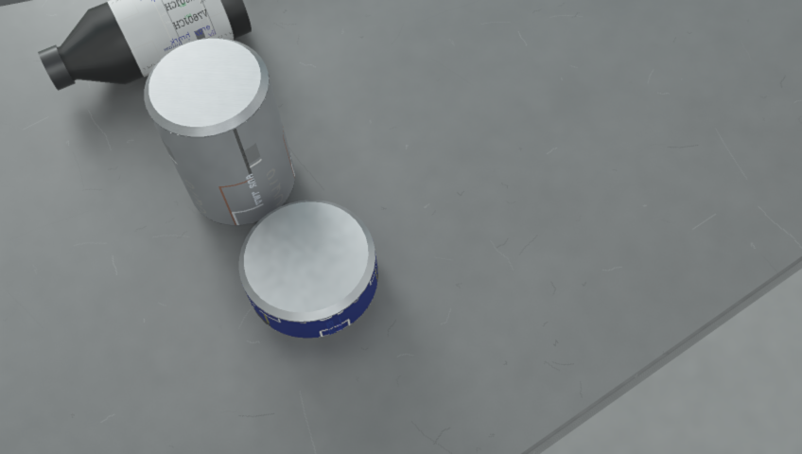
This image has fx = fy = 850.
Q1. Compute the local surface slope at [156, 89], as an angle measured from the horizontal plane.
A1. 0 degrees

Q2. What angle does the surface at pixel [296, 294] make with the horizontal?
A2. 0 degrees

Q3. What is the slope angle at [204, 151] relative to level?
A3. 90 degrees

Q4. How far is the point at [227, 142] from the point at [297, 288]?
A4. 96 mm

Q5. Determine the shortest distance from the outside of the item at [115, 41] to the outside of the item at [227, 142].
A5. 73 mm

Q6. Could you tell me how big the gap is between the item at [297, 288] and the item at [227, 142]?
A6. 14 mm

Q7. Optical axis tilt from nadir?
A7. 30 degrees

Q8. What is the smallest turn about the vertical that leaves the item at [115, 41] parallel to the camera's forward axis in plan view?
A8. 66 degrees

